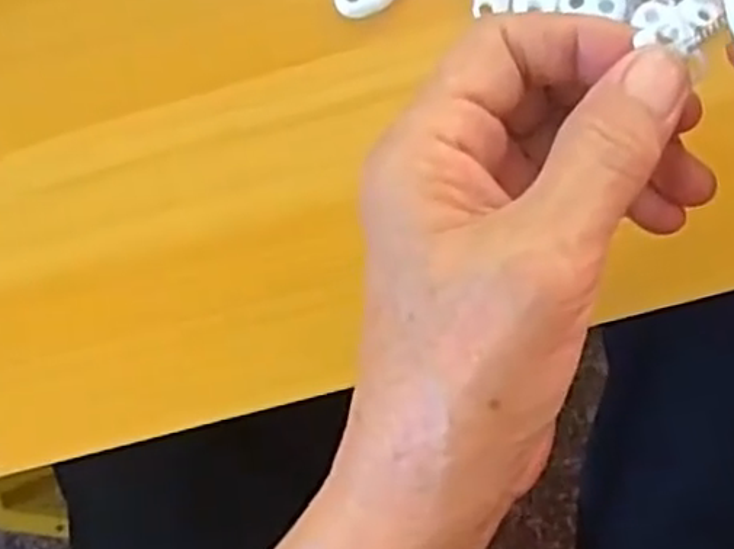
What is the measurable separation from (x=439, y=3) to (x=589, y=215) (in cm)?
14.5

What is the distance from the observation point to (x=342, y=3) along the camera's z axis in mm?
309

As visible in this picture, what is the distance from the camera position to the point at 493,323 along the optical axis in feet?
0.628

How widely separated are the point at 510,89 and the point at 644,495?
230mm

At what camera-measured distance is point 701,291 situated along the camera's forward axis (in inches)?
10.05

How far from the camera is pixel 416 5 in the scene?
1.014ft

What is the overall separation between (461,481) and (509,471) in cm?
1.3

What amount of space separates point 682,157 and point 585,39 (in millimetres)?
40

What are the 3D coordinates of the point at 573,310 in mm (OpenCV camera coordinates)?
(45, 8, 191)

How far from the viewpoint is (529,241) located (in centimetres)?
19.0

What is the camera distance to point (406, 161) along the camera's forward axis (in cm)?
20.8

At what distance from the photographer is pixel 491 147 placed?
217 millimetres

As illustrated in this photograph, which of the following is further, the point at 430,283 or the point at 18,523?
the point at 18,523

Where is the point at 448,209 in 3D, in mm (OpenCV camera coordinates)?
(19, -15, 204)

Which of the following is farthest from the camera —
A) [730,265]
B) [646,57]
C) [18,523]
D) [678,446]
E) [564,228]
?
[18,523]

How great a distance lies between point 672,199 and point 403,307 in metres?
0.080

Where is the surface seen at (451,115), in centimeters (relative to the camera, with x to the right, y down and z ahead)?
(2.0, -3.8, 21.1)

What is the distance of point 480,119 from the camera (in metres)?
0.215

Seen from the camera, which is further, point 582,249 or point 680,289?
point 680,289

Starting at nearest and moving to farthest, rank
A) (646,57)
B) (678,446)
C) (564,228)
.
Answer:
(564,228), (646,57), (678,446)

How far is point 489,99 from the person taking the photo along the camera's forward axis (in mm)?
216

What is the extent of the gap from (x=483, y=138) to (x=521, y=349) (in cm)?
5.5
